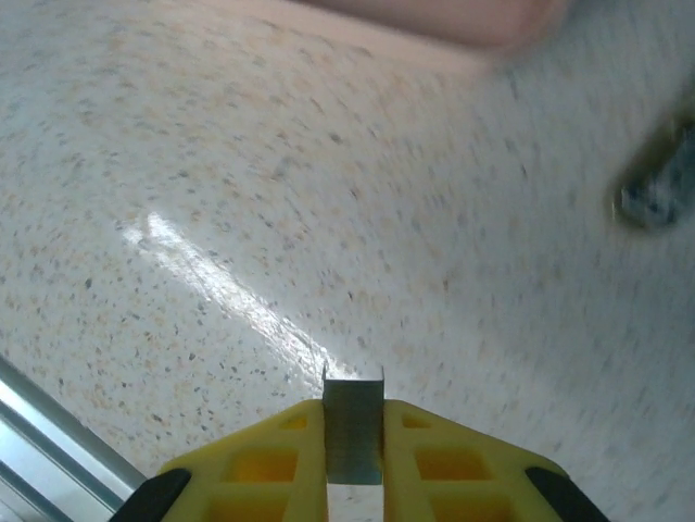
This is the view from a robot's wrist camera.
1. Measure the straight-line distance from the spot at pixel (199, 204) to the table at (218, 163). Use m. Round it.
0.02 meters
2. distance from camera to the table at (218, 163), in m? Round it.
0.19 meters
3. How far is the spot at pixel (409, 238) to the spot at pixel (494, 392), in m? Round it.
0.07 meters
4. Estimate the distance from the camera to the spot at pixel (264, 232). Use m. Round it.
0.19 meters
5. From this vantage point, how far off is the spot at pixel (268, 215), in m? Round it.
0.19 meters
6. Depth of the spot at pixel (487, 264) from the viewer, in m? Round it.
0.18 meters
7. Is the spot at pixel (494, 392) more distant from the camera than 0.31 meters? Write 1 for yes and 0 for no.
0
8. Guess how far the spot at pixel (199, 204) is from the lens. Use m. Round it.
0.19 meters
